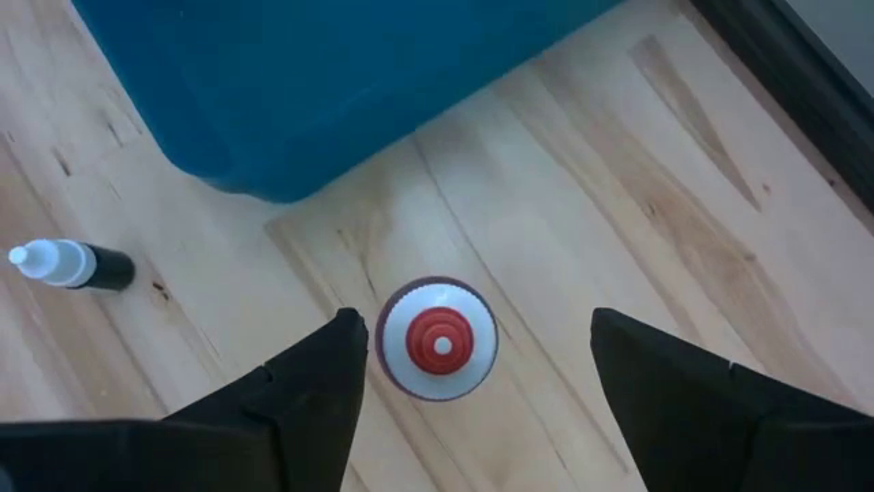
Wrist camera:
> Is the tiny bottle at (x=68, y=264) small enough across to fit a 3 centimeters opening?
Yes
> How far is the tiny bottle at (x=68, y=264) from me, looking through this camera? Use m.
Along the camera's viewing axis, the tiny bottle at (x=68, y=264) is 0.163 meters out.
